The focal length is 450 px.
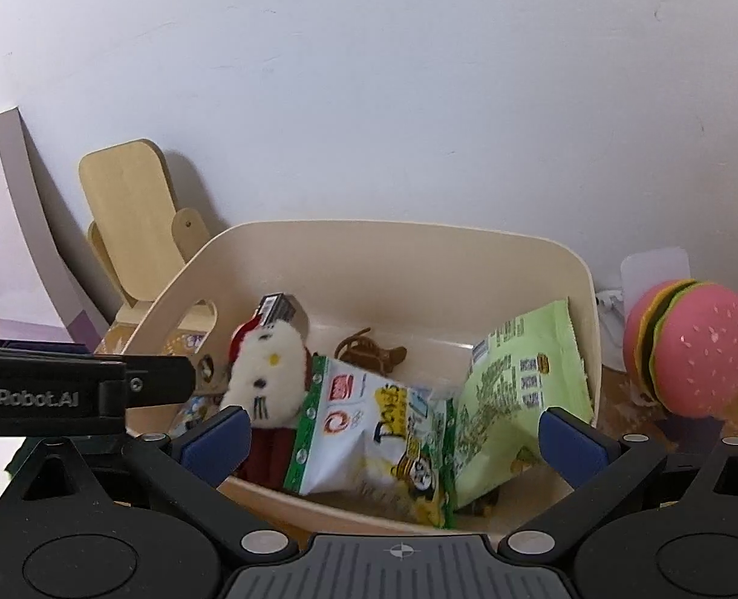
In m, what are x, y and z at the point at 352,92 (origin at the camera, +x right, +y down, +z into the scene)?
(-0.013, -0.147, 0.297)

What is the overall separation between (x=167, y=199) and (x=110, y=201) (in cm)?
9.4

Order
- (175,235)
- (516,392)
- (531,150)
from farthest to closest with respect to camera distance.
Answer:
(175,235) > (531,150) > (516,392)

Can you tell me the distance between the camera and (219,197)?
0.408 metres

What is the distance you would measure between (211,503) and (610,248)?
32.5 cm

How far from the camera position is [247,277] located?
13.82 inches

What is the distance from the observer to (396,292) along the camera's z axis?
325mm

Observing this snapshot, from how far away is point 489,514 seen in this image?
25.5 centimetres

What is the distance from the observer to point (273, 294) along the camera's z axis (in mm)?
371

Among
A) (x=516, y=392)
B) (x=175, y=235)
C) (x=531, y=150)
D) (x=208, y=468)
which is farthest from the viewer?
(x=175, y=235)

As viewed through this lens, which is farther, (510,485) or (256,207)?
(256,207)

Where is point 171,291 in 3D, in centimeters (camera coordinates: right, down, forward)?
(-14.1, -0.6, 29.9)

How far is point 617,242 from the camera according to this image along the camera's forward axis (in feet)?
0.978

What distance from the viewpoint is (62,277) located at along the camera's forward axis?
497 mm

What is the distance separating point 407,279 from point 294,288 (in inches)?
4.06

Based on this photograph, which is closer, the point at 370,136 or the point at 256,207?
the point at 370,136

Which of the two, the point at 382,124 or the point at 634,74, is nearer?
the point at 634,74

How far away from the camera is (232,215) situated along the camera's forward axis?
1.375ft

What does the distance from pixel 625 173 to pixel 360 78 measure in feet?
0.641

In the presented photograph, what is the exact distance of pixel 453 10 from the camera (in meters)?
0.231

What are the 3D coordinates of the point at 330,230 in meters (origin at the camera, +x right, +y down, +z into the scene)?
(-0.027, -0.048, 0.313)

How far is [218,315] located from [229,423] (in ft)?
0.804

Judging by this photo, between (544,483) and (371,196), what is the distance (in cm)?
25.1
